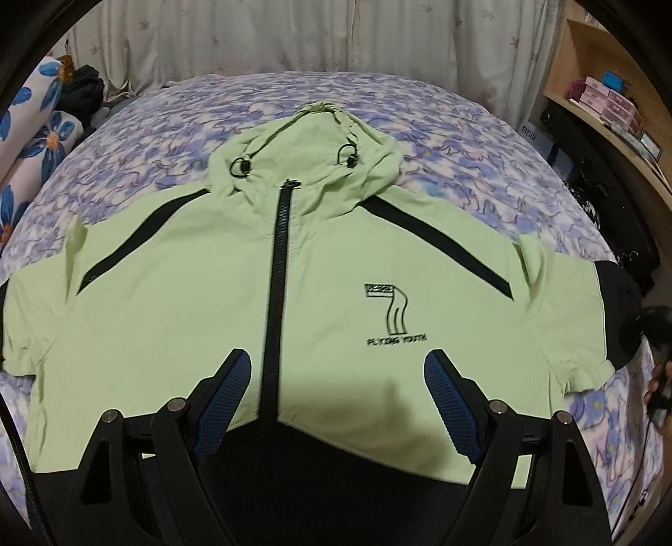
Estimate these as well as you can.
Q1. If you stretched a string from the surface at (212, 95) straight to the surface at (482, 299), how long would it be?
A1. 0.833 metres.

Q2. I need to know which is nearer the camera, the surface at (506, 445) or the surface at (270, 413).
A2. The surface at (506, 445).

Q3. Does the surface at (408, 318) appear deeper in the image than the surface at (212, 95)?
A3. No.

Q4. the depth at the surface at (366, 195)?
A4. 0.288 metres.

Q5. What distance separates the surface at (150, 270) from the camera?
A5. 0.216 metres.

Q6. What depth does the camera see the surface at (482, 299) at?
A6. 0.229 metres.

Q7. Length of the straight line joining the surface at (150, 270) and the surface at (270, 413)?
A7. 0.185 metres.

